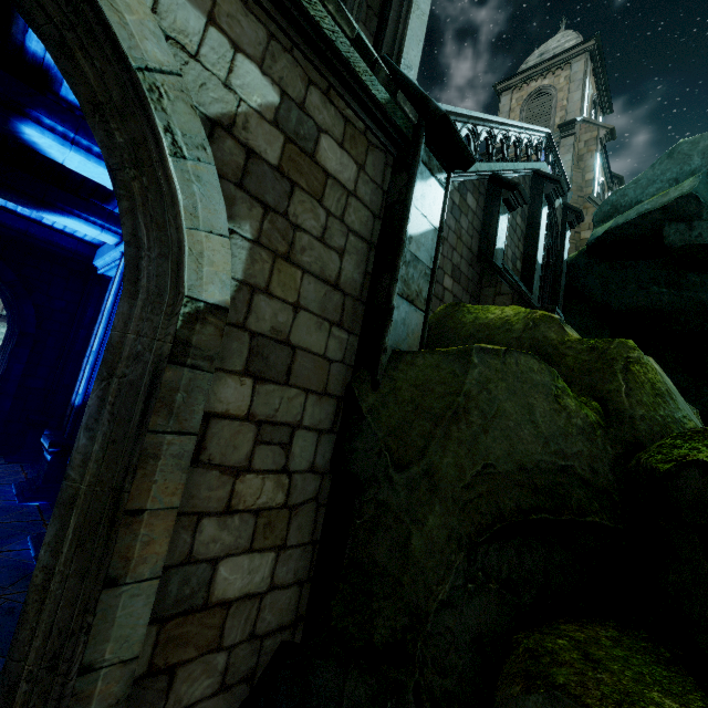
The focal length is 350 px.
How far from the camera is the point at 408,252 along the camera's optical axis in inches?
145

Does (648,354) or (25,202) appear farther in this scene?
(648,354)

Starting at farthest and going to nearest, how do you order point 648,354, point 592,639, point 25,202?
point 648,354 → point 25,202 → point 592,639

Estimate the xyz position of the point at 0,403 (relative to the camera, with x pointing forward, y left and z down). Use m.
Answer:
(9.46, 9.45, 1.32)

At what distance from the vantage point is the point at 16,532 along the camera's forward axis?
576 cm

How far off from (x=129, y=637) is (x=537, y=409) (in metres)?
3.16

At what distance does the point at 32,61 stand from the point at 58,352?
8.66 meters

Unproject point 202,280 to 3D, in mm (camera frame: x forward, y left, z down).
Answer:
(2365, 1009, -492)

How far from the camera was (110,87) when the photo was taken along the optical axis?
2.06 meters

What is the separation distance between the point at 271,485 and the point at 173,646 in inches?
45.5

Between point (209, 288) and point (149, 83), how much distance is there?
122cm

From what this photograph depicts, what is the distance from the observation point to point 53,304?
10438mm

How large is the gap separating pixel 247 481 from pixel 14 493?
772 cm

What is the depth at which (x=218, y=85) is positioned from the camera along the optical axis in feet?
8.17

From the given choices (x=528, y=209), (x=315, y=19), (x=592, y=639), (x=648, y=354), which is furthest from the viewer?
(x=648, y=354)

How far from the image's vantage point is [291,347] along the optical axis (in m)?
3.03

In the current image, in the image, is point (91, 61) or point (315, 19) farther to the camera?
point (315, 19)

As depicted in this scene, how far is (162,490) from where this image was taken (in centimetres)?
221

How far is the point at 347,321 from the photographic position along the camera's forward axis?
352 cm

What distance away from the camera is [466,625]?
86.4 inches

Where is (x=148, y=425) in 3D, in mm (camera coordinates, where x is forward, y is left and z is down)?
(2121, 1230, 428)

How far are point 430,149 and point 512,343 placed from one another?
7.59ft

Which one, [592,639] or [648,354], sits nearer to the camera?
[592,639]
